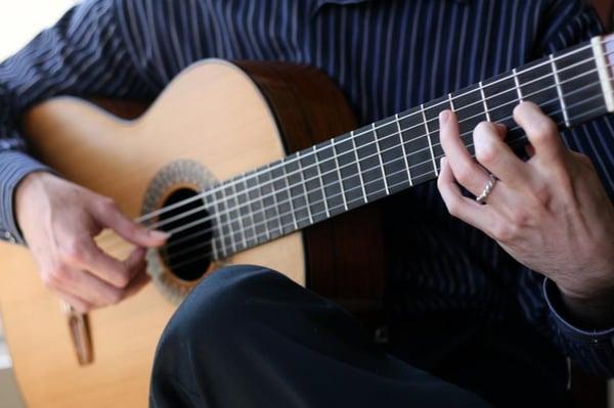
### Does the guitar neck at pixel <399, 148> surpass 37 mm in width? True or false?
True

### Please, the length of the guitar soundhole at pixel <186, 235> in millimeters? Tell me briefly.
Maybe 91 mm.

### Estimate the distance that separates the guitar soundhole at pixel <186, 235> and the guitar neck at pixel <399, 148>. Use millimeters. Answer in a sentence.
That's roughly 287 mm.

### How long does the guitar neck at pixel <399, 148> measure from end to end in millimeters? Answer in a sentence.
It's 351 mm long.

